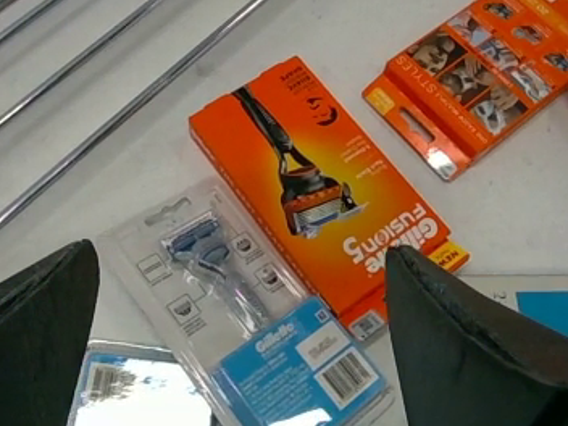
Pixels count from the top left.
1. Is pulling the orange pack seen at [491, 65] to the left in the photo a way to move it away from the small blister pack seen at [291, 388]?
No.
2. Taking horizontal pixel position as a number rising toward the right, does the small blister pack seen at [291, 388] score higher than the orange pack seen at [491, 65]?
No.
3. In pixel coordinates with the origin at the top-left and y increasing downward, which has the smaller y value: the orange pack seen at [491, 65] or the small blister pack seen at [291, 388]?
The orange pack.
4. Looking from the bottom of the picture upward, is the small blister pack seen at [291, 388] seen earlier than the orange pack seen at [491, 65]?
Yes.
